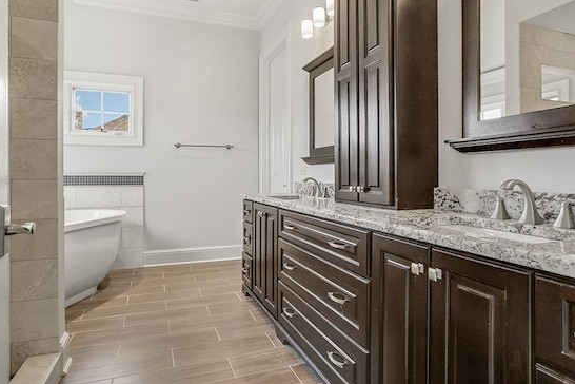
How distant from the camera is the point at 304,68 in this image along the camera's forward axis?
2983 millimetres

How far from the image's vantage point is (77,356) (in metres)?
2.01

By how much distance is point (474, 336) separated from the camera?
968 millimetres

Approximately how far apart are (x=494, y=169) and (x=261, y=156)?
120 inches

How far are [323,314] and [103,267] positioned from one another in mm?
2241

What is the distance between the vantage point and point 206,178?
166 inches

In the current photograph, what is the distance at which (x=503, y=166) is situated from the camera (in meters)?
1.54

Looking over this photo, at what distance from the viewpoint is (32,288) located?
1.79 metres

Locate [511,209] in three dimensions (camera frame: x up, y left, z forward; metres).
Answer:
(-0.07, -0.92, 1.45)

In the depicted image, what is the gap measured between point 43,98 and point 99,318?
1.63 metres

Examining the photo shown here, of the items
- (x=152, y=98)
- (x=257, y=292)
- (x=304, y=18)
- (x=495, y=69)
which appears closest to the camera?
(x=495, y=69)

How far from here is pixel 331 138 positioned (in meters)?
2.67

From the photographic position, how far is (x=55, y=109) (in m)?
1.80

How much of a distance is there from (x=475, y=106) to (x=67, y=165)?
12.6 ft

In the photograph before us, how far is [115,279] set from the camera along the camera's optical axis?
11.4 feet

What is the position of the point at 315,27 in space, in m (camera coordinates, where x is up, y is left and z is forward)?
(1.40, -0.24, 2.89)

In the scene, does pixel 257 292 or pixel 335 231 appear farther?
pixel 257 292

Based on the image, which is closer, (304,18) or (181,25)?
(304,18)

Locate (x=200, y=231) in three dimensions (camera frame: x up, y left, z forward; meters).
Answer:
(-0.48, 1.07, 4.20)

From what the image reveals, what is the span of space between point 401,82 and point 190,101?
120 inches

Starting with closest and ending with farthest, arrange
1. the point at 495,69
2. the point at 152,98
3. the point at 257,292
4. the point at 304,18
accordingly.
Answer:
the point at 495,69
the point at 257,292
the point at 304,18
the point at 152,98

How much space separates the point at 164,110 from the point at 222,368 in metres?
3.05

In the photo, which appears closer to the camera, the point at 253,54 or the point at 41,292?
the point at 41,292
